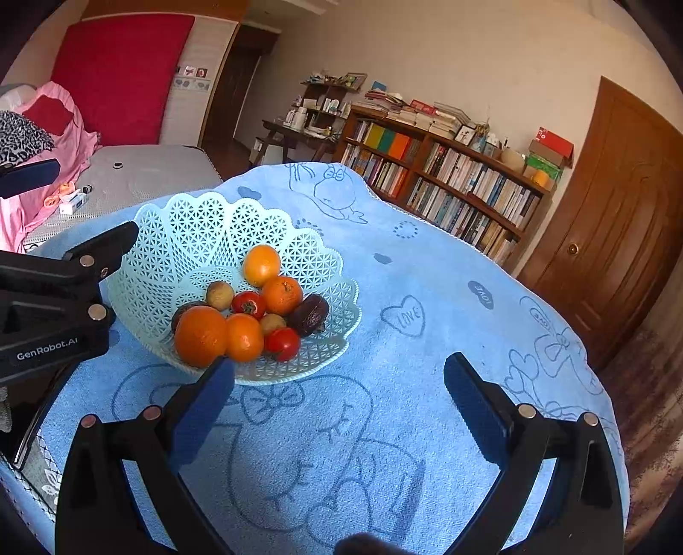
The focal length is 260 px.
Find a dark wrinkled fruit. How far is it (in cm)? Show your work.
Position in the image: (307, 319)
Edges: (299, 305), (322, 328)
Apparent span = √((322 - 299)² + (328 - 305)²) = 33 px
True span ≈ 2.6 cm
Distance = focal length · true span / apparent span = 260 · 2.6 / 33 = 20.5 cm
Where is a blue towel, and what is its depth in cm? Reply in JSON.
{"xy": [366, 444], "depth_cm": 16.8}
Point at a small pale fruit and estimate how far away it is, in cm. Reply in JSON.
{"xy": [219, 293], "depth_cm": 20.4}
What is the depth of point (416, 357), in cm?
26.5
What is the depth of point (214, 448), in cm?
12.5
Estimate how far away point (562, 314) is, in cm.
107.4
